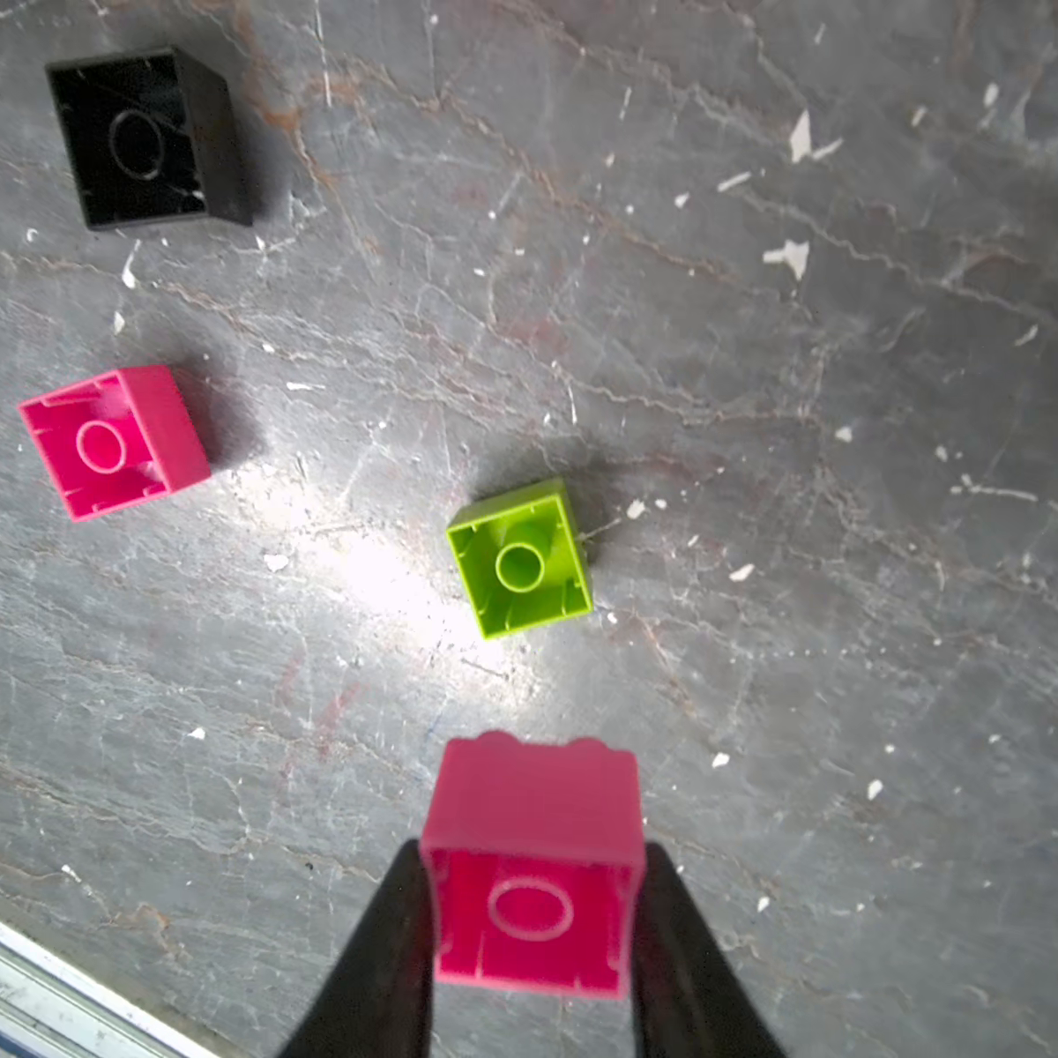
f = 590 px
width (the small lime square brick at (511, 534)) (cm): 3.4
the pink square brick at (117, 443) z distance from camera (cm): 16.2
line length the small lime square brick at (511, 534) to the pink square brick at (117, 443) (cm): 11.0
